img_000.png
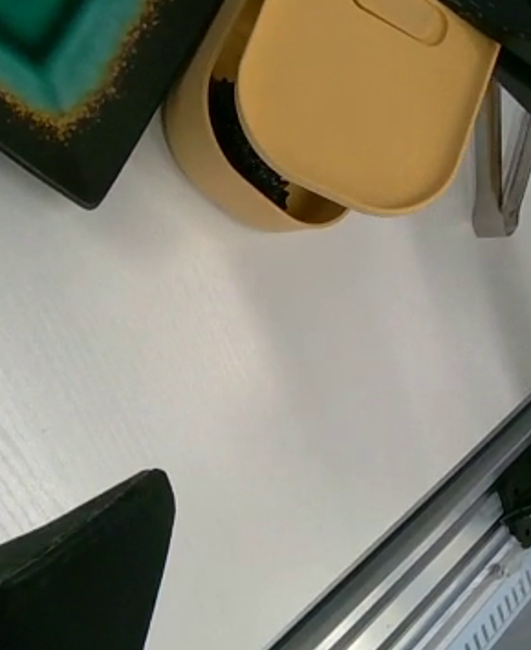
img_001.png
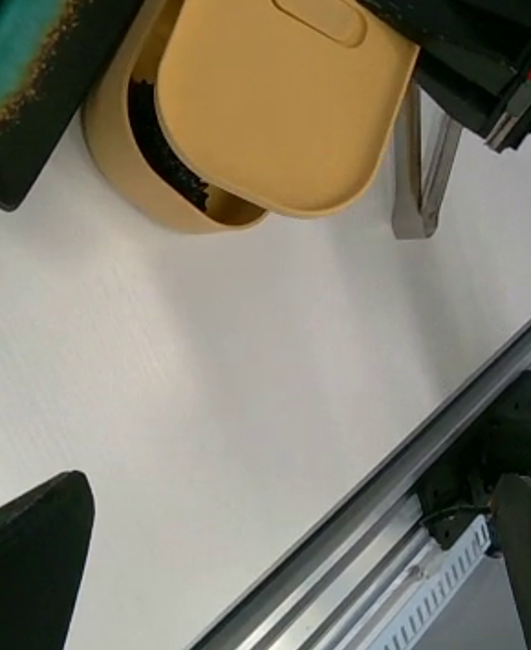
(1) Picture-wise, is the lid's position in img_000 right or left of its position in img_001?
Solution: right
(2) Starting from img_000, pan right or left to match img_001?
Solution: right
